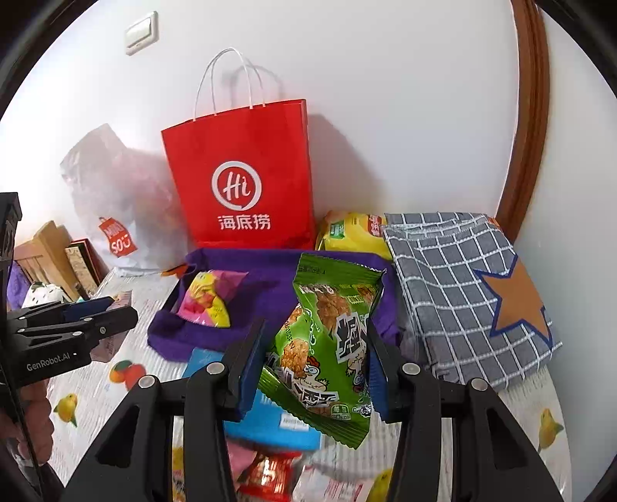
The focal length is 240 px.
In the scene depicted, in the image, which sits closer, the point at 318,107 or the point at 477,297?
the point at 477,297

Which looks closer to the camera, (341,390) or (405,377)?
(405,377)

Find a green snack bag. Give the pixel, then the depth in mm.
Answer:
[328,344], 90 mm

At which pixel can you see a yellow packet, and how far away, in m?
[355, 232], 0.418 m

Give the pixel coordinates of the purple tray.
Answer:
[266,286]

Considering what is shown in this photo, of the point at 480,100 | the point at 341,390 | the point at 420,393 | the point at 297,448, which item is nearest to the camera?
the point at 420,393

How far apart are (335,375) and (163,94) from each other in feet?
1.758

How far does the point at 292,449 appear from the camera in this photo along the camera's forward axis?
176mm

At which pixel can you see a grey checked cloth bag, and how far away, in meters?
(463, 286), 0.326 meters

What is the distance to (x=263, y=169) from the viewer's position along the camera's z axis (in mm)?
319

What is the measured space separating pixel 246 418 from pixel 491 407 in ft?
0.653

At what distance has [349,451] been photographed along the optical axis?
0.192 meters

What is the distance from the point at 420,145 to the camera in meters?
0.385

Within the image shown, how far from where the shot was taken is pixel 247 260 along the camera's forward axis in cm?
41.2

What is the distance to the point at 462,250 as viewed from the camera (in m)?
0.368

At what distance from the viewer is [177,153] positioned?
30.0cm

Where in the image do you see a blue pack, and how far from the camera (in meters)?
(270, 421), 0.176 meters

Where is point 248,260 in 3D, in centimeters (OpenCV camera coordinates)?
(-11.2, -0.4, 41.2)

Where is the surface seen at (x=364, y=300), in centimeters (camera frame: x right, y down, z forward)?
(2.5, 1.7, 10.9)

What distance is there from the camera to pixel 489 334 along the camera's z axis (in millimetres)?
260

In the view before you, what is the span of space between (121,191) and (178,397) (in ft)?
1.306

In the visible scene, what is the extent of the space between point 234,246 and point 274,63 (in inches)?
13.43
